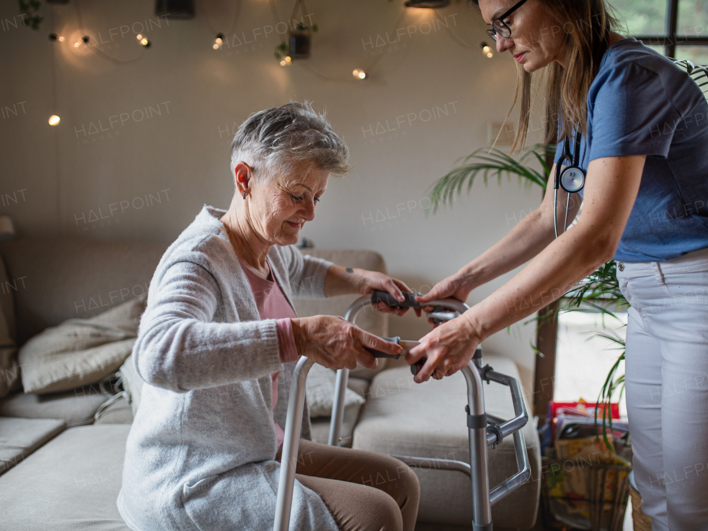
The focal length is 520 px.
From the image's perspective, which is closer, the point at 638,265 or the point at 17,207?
the point at 638,265

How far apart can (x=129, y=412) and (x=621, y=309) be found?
226 centimetres

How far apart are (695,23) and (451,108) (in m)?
1.18

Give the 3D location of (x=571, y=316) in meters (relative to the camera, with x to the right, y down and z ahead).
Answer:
(1.10, 0.26, 2.64)

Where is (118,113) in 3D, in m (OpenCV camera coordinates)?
(-1.22, -0.79, 2.71)

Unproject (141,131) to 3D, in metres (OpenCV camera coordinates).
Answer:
(-1.10, -0.70, 2.71)

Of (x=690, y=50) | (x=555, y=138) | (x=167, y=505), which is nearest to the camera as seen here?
(x=167, y=505)

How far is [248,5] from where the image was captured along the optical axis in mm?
2590

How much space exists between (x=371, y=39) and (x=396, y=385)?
1.66 meters

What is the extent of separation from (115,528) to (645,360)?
4.23ft

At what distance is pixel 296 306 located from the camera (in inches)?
92.9

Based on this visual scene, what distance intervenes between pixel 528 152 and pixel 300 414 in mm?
1960

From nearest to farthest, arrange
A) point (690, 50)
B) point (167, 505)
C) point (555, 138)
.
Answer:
point (167, 505), point (555, 138), point (690, 50)

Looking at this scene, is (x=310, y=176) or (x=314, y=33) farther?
(x=314, y=33)

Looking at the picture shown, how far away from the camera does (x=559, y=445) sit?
7.00 ft

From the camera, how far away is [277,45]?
8.56 ft

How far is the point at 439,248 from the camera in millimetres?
2667

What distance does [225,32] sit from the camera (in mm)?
2624

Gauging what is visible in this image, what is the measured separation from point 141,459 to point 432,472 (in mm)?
1078

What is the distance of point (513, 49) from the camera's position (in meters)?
1.13

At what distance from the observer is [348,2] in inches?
100

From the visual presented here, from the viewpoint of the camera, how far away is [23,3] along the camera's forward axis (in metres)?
2.61

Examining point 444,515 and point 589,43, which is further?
point 444,515
